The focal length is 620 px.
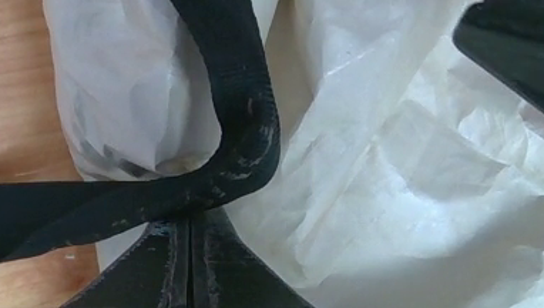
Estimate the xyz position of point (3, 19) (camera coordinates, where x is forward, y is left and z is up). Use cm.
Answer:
(13.7, 6.3, 3.2)

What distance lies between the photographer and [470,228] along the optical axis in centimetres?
15.3

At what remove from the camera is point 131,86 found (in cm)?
10.9

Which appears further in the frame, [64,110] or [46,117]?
[46,117]

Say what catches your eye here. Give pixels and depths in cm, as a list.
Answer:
- black ribbon [215, 33]: 10.4 cm

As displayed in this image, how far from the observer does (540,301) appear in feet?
0.501

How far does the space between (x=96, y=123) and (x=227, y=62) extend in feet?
0.102

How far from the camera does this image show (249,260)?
99 mm

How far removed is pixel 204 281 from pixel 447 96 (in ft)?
0.273

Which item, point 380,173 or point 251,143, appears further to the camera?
point 380,173

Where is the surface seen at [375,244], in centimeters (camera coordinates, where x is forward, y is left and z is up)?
(15.0, -2.4, -2.1)

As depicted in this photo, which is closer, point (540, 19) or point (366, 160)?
point (540, 19)

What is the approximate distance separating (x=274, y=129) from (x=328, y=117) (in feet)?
0.080

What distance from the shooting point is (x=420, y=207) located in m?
0.149

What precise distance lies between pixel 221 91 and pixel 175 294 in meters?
0.037

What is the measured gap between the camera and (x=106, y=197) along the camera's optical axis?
12.6 centimetres

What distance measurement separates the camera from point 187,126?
11.4 centimetres

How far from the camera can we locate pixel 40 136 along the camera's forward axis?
153mm
